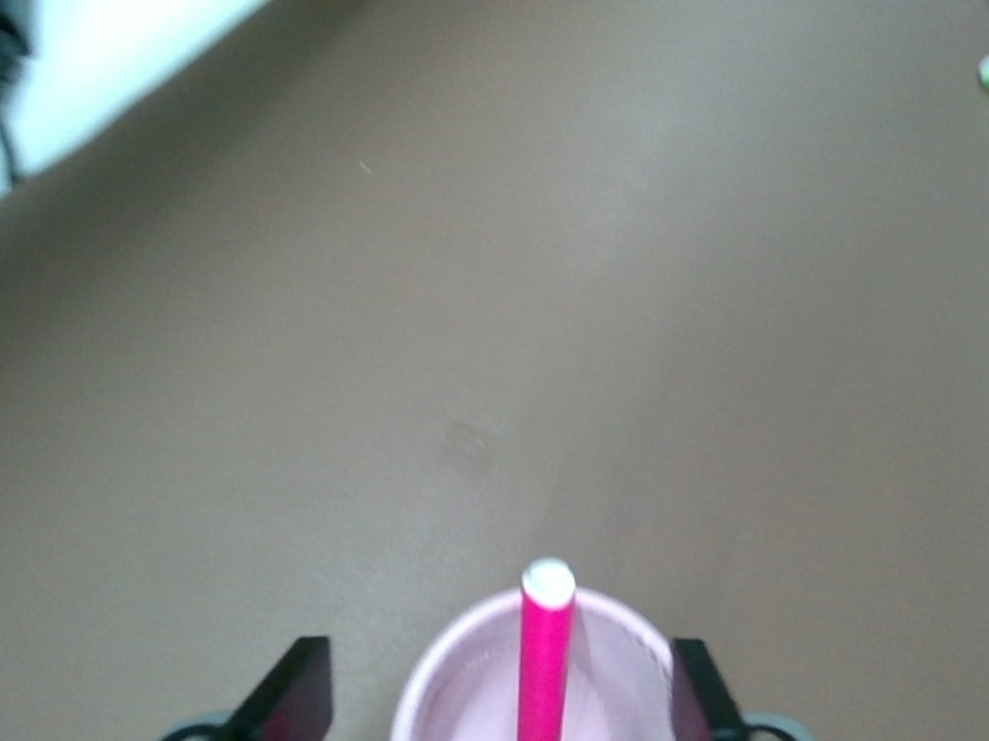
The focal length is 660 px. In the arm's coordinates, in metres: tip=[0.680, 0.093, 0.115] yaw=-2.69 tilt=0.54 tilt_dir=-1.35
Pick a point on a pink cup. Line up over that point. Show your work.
Pink cup: pixel (413, 726)
Where the gripper would land: (489, 675)
Error right in the image: about -0.024 m
Error up in the image: about -0.016 m
Image right, in the arm's axes = (cos(yaw), sin(yaw)) = (cos(-2.69), sin(-2.69)) = (-0.900, -0.436)
Image up, in the arm's axes = (-sin(yaw), cos(yaw)) = (0.436, -0.900)
Move = error right * image right + error up * image up = -0.024 * (-0.900, -0.436) + (-0.016) * (0.436, -0.900) = (0.015, 0.025) m
Target = tip + move = (0.680, 0.093) + (0.015, 0.025) = (0.695, 0.118) m
Length of the move = sqrt(0.015^2 + 0.025^2) = 0.029 m
Already lined up (within 0.02 m)? 0.029 >= 0.02, so no
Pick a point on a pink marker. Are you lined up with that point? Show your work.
Pink marker: pixel (543, 682)
Where the gripper would land: (489, 675)
Error right in the image: about 0.012 m
Error up in the image: about -0.005 m
Image right, in the arm's axes = (cos(yaw), sin(yaw)) = (cos(-2.69), sin(-2.69)) = (-0.900, -0.436)
Image up, in the arm's axes = (-sin(yaw), cos(yaw)) = (0.436, -0.900)
Move = error right * image right + error up * image up = 0.012 * (-0.900, -0.436) + (-0.005) * (0.436, -0.900) = (-0.013, -0.001) m
Target = tip + move = (0.680, 0.093) + (-0.013, -0.001) = (0.667, 0.092) m
Length of the move = sqrt((-0.013)^2 + (-0.001)^2) = 0.013 m
Lined up (within 0.02 m)? 0.013 < 0.02, so yes
